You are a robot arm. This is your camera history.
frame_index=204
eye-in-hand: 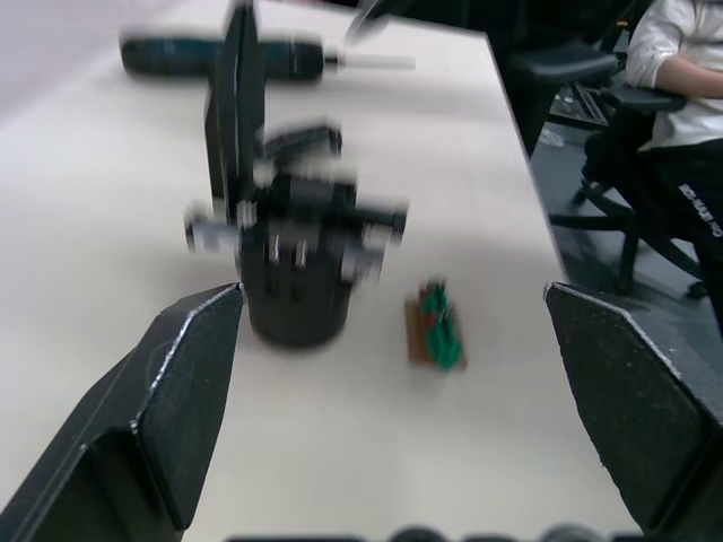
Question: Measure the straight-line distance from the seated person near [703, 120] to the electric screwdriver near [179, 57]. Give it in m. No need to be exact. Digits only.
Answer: 1.16

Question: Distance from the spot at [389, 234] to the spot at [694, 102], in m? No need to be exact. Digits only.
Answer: 1.20

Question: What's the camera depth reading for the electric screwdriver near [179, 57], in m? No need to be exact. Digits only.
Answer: 0.36

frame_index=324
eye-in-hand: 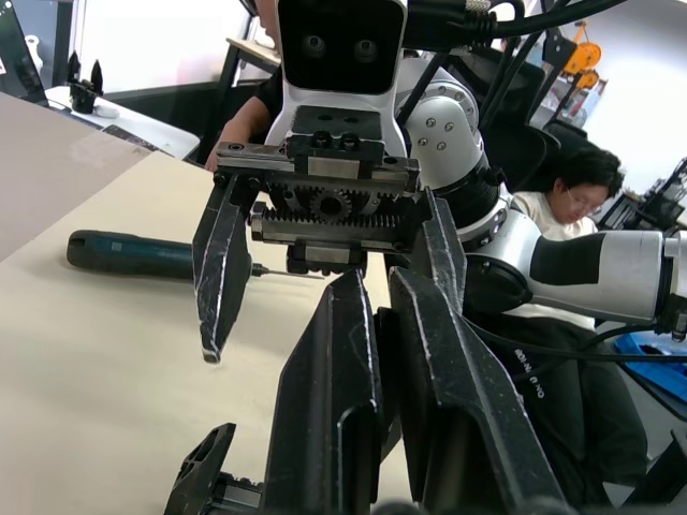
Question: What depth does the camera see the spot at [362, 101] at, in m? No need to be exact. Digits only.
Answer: 0.16

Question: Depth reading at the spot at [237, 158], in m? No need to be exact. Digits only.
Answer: 0.15

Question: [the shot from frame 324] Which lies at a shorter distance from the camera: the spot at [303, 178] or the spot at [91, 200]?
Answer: spot at [303, 178]

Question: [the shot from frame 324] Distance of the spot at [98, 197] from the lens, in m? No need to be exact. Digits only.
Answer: 0.48

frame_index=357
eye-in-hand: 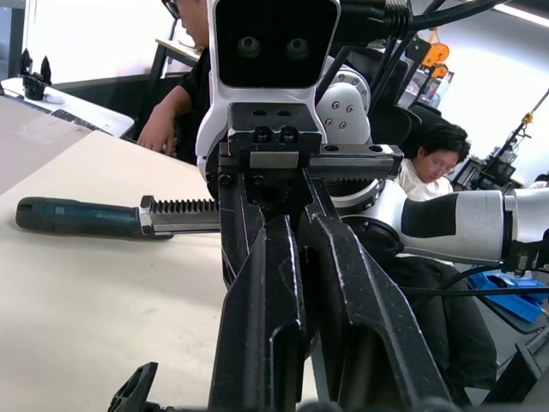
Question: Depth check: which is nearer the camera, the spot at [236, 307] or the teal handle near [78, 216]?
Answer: spot at [236, 307]

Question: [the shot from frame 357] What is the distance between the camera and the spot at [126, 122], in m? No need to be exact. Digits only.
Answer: 0.99

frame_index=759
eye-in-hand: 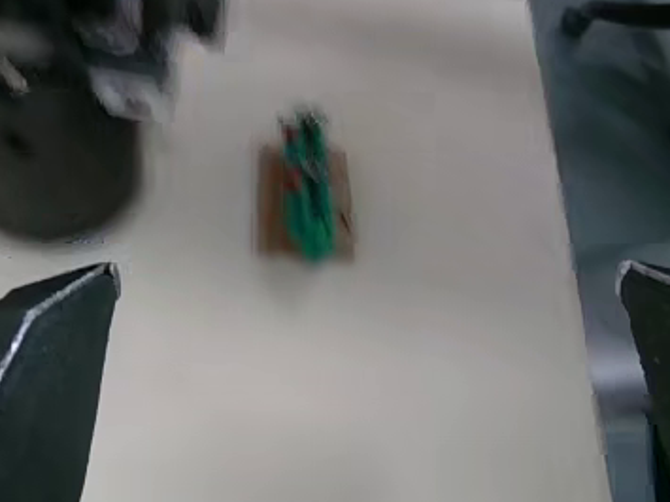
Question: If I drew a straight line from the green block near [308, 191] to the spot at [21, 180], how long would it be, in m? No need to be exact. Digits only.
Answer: 0.08

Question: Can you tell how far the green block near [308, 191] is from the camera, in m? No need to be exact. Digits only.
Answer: 0.21

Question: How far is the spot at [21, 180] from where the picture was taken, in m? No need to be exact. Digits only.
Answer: 0.17

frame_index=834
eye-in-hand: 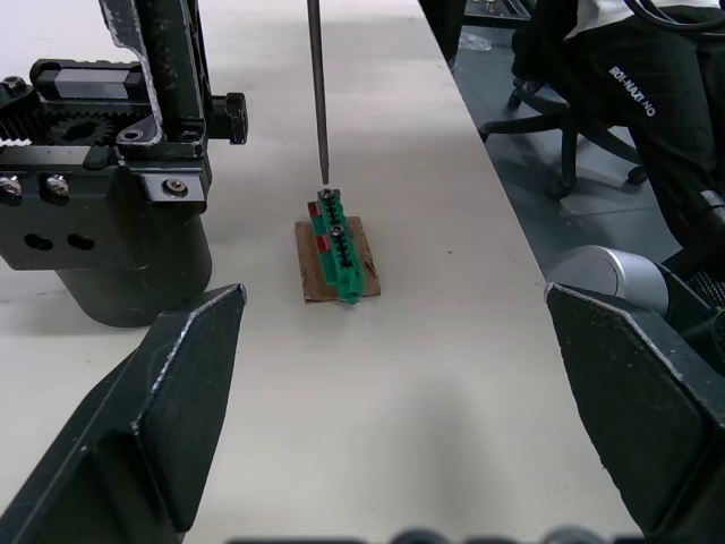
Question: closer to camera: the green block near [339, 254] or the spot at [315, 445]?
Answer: spot at [315, 445]

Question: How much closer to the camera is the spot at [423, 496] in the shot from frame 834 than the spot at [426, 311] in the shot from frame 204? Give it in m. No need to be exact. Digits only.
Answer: 0.11

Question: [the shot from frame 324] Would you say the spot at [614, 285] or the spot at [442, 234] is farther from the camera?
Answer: spot at [614, 285]

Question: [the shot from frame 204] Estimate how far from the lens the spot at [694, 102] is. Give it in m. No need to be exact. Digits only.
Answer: 1.03

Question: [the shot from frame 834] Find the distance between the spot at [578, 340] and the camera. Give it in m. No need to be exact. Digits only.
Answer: 0.09

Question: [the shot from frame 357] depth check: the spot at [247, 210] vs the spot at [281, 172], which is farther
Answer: spot at [281, 172]

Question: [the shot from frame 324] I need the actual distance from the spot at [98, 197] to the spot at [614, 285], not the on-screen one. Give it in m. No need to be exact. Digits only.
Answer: 0.51

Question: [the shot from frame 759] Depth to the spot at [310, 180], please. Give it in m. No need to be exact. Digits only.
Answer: 0.21

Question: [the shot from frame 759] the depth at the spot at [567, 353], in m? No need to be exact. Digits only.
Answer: 0.20

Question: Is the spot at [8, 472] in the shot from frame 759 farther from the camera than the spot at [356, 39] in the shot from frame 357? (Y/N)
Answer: N

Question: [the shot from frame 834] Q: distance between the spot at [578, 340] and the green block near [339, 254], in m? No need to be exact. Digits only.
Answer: 0.09

